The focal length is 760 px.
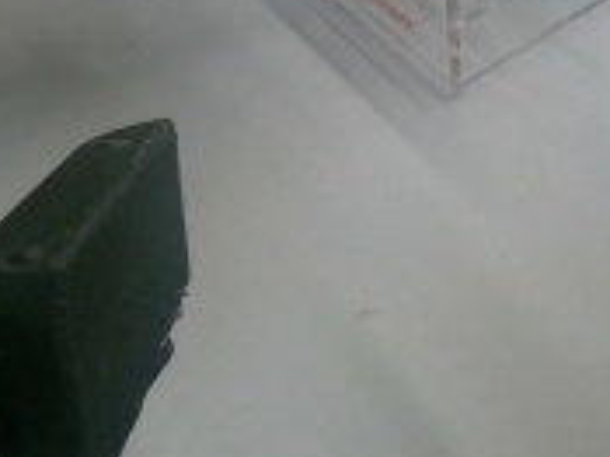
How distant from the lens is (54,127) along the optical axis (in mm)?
273

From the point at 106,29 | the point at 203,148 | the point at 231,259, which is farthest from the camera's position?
the point at 106,29

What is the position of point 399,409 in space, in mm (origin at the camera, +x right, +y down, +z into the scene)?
(24, 45, 191)

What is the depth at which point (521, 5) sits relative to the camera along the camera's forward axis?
24.6 centimetres

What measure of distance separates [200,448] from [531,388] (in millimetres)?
83

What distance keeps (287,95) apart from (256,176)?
0.116ft

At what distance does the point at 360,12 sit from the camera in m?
0.273

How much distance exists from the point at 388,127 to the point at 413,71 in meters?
0.026

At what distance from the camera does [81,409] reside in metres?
0.076

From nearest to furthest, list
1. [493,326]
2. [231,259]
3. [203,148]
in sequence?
[493,326]
[231,259]
[203,148]

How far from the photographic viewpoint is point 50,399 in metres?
0.075

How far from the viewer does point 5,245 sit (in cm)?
7.6

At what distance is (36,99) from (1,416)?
22.7 centimetres

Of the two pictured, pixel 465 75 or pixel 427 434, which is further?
pixel 465 75

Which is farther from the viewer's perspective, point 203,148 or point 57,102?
point 57,102

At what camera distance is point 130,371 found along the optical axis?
86mm

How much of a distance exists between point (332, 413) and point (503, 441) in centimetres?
4.2

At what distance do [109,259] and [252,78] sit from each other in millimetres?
196

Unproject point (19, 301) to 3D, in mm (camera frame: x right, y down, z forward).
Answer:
(-26, 7, 73)

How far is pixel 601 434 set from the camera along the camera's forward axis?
17.7 centimetres

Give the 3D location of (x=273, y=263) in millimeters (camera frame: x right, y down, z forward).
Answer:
(-8, 10, 223)

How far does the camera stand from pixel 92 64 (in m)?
0.289

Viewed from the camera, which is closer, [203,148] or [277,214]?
[277,214]
